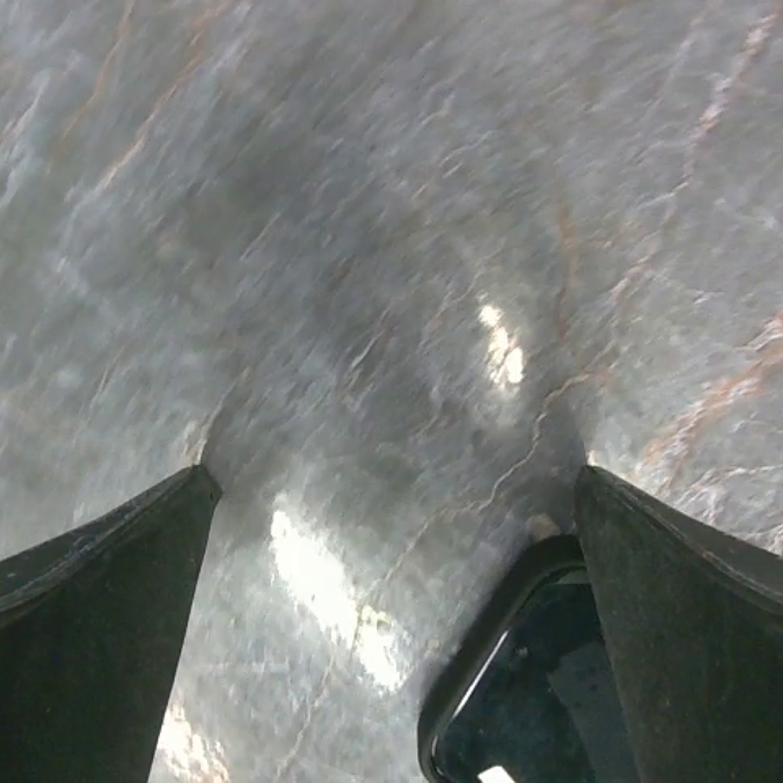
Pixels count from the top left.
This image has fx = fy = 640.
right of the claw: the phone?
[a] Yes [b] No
a
